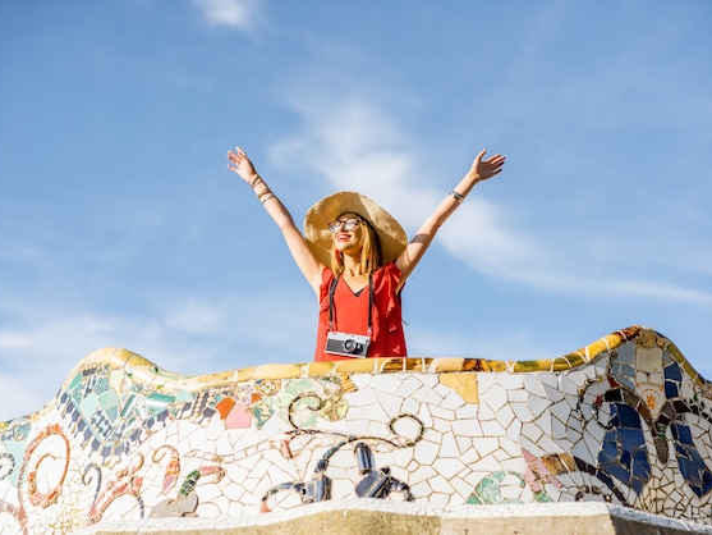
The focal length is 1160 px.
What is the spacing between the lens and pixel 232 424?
707cm

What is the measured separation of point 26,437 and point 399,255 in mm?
3146

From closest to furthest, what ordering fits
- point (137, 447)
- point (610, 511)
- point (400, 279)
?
point (610, 511), point (137, 447), point (400, 279)

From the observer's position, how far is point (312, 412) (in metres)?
6.96

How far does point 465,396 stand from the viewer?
6.97 m

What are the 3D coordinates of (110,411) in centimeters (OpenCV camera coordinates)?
(-164, 96, 775)

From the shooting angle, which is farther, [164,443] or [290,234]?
[290,234]

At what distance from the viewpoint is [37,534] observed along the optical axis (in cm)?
779

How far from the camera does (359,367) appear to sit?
709 cm

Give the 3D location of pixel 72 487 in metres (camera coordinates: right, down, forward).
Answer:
(-1.88, 1.46, 7.71)

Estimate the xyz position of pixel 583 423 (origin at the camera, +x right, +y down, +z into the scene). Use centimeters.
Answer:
(138, 94, 705)

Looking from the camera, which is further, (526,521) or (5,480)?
(5,480)

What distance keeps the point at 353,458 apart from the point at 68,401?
8.15 ft

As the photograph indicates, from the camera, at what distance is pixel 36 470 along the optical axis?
8.09m

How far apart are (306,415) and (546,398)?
4.77 ft

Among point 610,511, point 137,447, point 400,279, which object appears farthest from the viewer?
point 400,279

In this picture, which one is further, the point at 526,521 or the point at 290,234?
the point at 290,234

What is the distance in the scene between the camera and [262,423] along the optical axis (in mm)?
7010

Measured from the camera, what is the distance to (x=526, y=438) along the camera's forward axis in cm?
682

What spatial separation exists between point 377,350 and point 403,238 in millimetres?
1094

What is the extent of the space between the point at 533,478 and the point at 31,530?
3489 millimetres

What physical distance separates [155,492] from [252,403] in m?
0.78

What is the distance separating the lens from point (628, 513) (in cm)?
631
